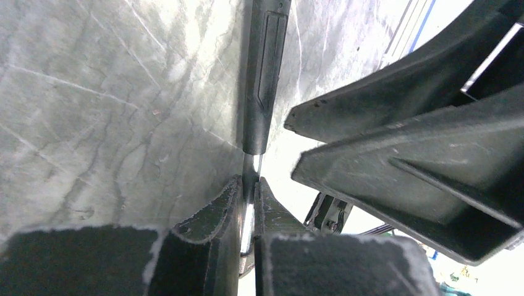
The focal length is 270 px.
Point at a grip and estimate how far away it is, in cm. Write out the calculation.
Position in the image: (270, 15)
Opposite edges: (246, 74), (278, 78)
Apparent size = √((278 - 246)² + (78 - 74)²) = 32 px
Real size ≈ 1.5 cm
Depth = focal length × real size / apparent size = 270 × 1.5 / 32 = 12.7 cm
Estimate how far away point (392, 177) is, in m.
0.101
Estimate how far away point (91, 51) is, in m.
0.078
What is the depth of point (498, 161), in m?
0.096
